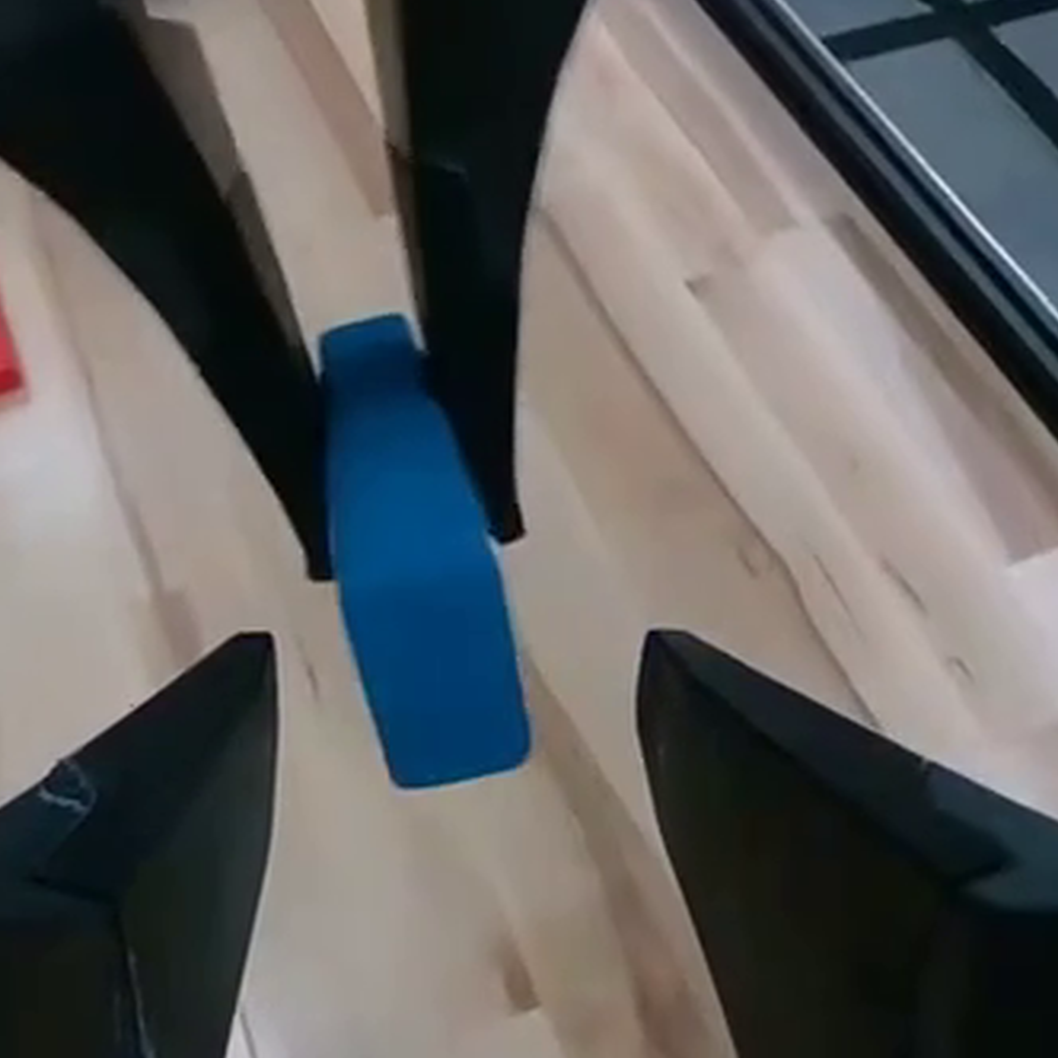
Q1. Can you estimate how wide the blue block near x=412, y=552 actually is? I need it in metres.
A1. 0.015 metres

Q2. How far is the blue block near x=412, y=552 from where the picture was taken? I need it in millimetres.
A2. 99 millimetres

